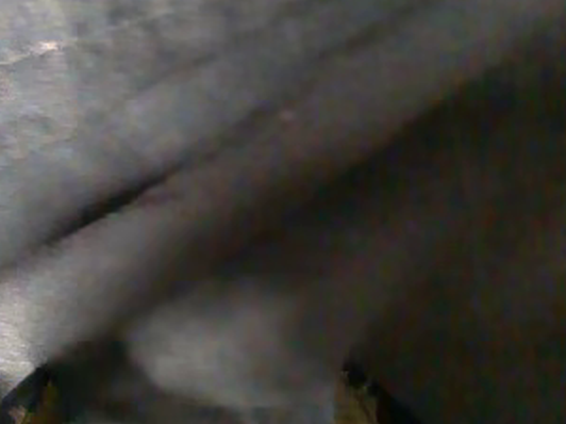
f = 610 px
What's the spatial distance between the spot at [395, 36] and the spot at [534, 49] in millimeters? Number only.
21
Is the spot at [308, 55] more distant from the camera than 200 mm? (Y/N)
N
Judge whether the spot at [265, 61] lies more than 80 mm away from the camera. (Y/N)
Y
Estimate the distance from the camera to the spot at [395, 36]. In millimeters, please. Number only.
100
